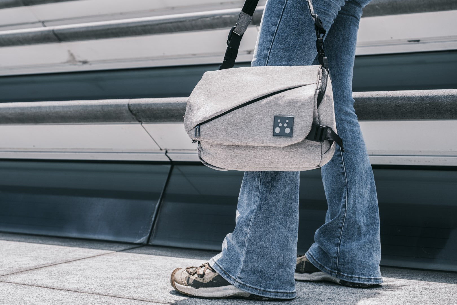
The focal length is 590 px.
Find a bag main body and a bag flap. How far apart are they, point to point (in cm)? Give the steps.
Bag main body: at (261, 117), depth ≈ 116.7 cm
Bag flap: at (241, 88), depth ≈ 120.7 cm
Difference across the image ≈ 7.1 cm
Depth difference = 120.7 − 116.7 = 4.0 cm
Straight-line distance = √(difference across the image² + depth difference²) = √(7.1² + 4.0²) = 8.1 cm
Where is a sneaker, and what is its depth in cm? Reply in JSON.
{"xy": [207, 284], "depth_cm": 129.7}
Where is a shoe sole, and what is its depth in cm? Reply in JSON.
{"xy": [215, 291], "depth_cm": 129.1}
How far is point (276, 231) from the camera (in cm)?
127.6
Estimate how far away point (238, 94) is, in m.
1.198
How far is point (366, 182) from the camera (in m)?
1.438
